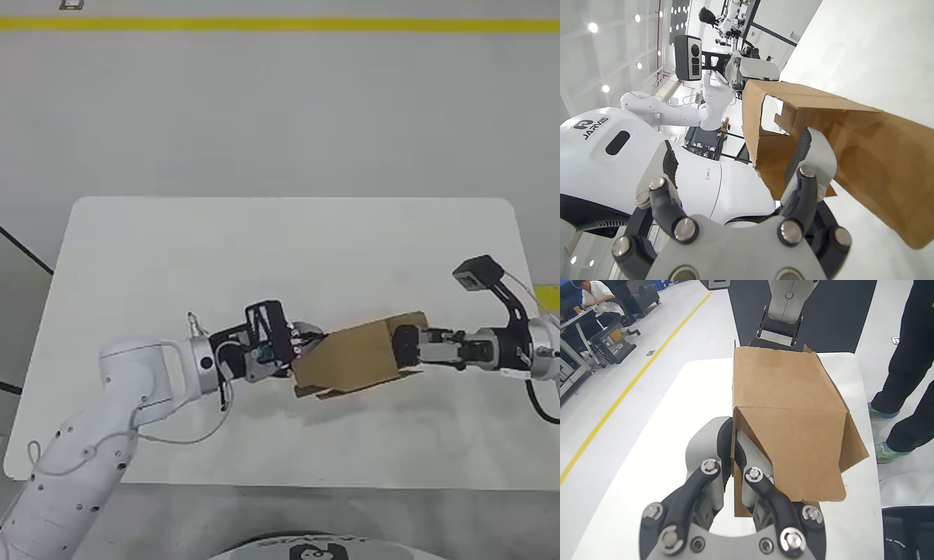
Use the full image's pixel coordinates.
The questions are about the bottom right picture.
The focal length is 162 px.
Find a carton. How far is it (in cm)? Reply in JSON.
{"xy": [788, 415], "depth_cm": 11.3}
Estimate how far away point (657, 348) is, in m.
2.37
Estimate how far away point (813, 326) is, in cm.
87.9
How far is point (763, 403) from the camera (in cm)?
11.7
